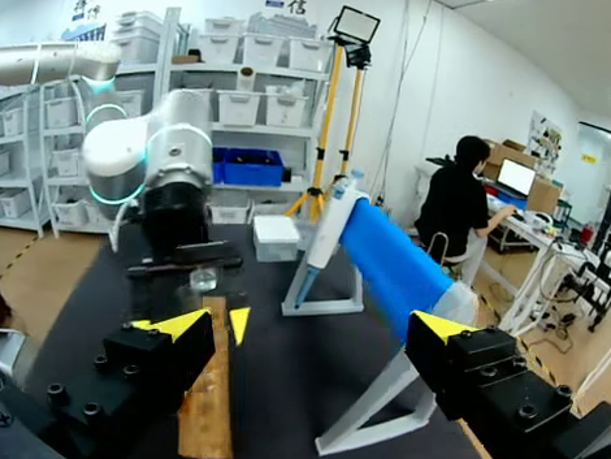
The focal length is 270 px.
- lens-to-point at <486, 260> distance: 2418 millimeters
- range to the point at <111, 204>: 356 millimeters
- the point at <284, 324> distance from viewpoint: 492 millimeters
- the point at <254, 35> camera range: 1495 millimeters
